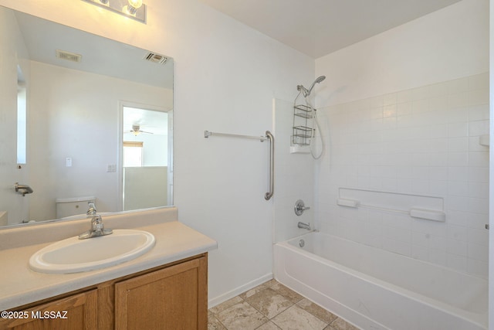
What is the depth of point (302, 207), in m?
2.489
